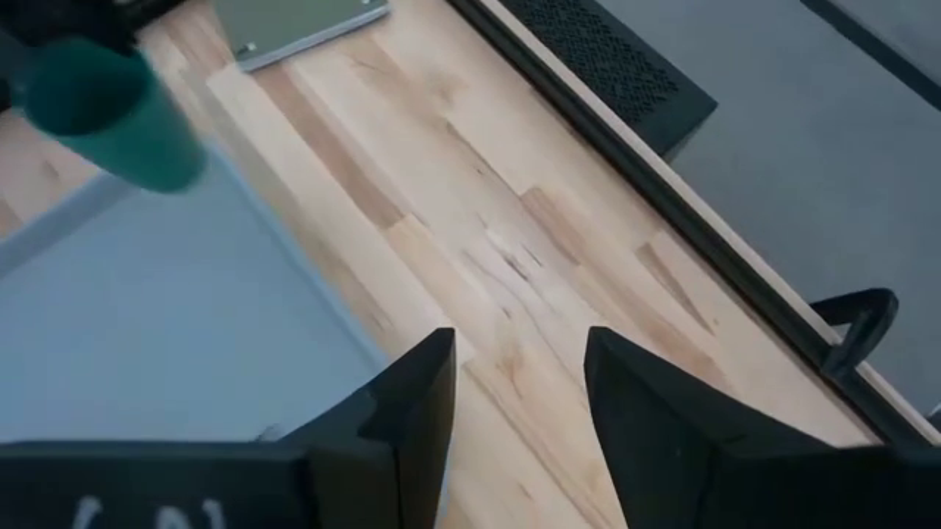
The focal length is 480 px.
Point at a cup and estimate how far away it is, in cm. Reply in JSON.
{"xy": [93, 97], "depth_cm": 33.1}
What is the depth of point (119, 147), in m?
0.305
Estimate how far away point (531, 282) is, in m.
0.468
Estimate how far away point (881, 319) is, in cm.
40.7
